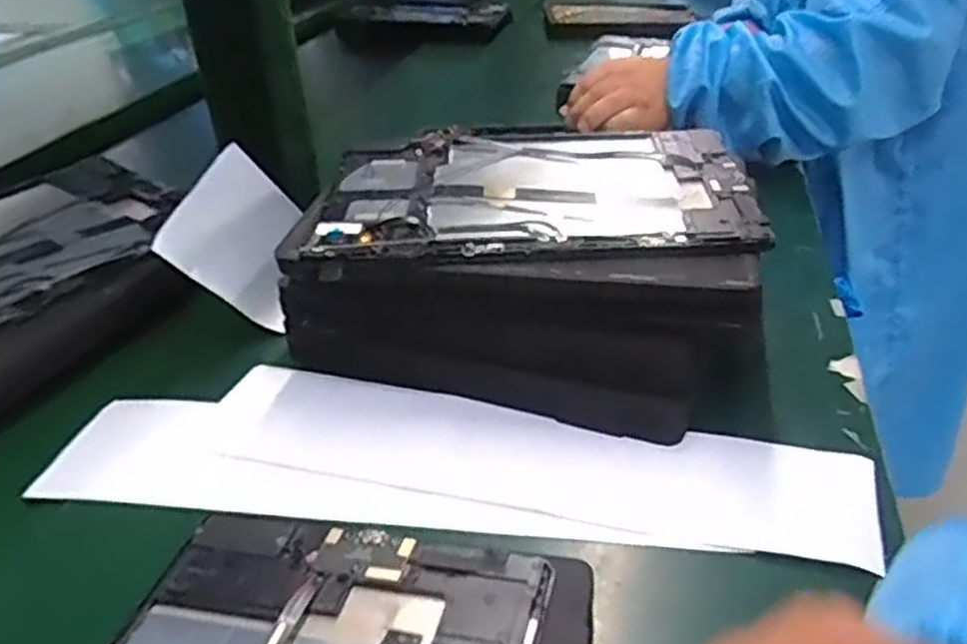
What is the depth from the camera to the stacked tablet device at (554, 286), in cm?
46.1
